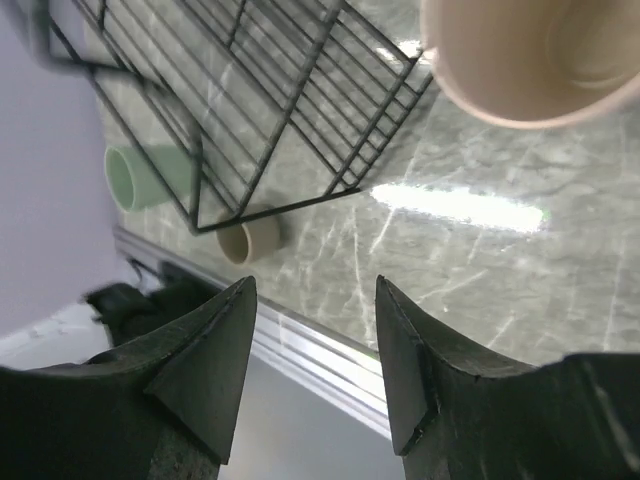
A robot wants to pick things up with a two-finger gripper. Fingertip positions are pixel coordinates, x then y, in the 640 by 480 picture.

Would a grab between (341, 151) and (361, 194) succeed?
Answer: Yes

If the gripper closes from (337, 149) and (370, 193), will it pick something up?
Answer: Yes

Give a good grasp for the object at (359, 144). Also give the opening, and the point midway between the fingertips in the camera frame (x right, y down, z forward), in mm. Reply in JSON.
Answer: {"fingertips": [[336, 158], [360, 193]], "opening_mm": 40, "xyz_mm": [19, -56, 354]}

